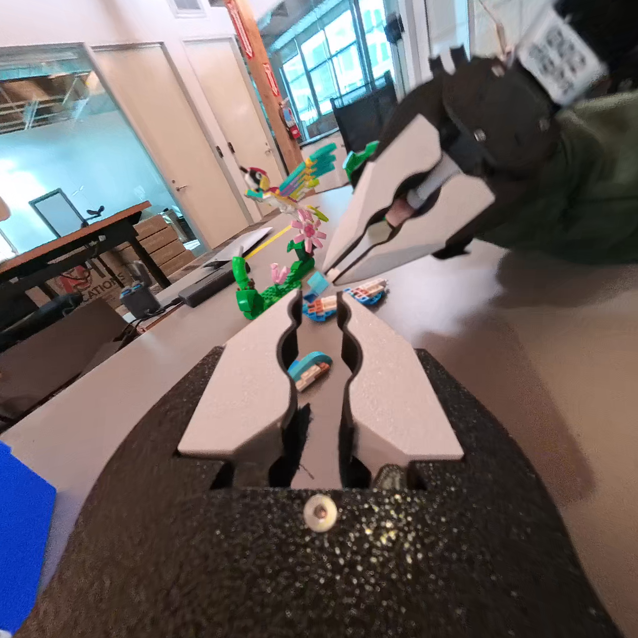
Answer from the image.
How far is the point at (363, 315) from me, looking through this camera in centimetres? No need to be exact. Spell it out.

eleven centimetres

Say the depth of the desk at (487, 348). (in centimetres) No need to be exact. Spell it out.

twenty centimetres

If you stretched a string from the desk at (487, 348) straight to the point at (111, 259), how long would it be in centimetres? No need to be exact. Spell it out.

four hundred thirty centimetres

What depth would a depth sensor at the camera report for the point at (39, 43) in centimetres? No need to be exact. Spell it out.

two hundred sixty-six centimetres

Depth of the point at (111, 259) from the viewer in centimetres? No need to be exact. Spell it out.

three hundred forty-four centimetres

please estimate depth for the point at (341, 165)
(in centimetres) No need to be exact. Spell it out.

four hundred thirty-one centimetres

